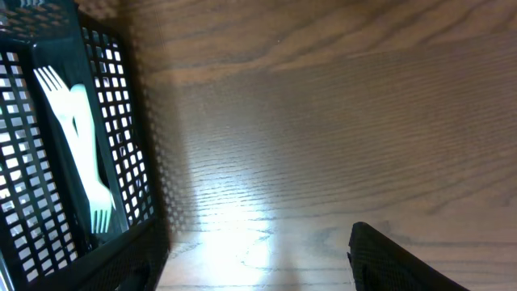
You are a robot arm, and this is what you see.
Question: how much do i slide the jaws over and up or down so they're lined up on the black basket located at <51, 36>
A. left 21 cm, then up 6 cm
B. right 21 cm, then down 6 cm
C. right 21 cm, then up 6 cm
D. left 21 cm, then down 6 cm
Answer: A

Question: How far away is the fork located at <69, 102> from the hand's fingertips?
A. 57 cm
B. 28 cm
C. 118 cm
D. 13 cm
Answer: B

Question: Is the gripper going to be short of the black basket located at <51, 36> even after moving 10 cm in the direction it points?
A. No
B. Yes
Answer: B

